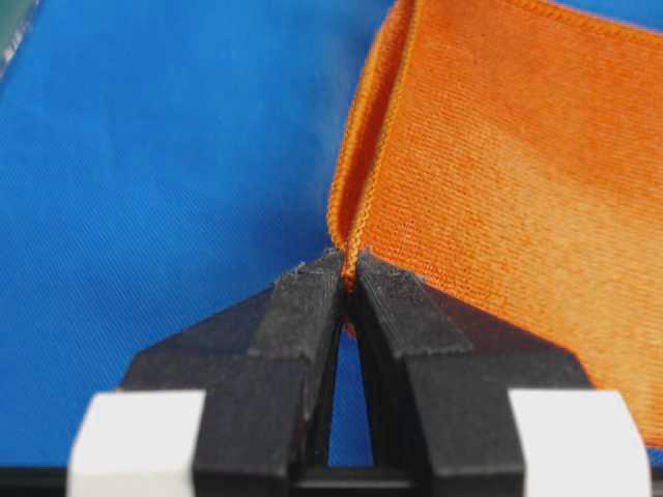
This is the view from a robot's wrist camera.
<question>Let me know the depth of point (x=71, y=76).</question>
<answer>Roughly 27.8 centimetres.</answer>
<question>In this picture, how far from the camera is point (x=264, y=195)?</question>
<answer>It's about 24.6 centimetres away.</answer>
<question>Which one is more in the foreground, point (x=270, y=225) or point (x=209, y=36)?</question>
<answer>Looks like point (x=270, y=225).</answer>
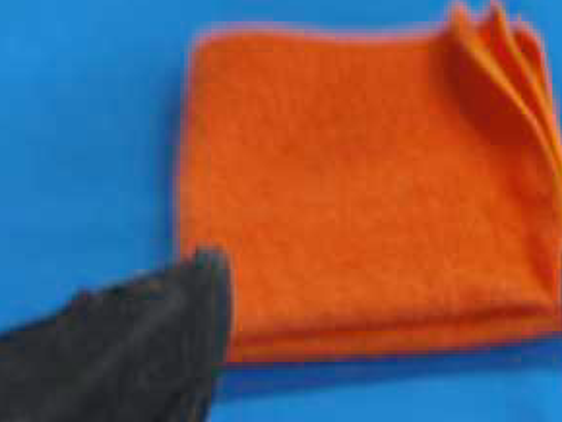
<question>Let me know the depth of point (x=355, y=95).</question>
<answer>Roughly 48.3 centimetres.</answer>
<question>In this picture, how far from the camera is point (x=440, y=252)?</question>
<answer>It's about 43.0 centimetres away.</answer>
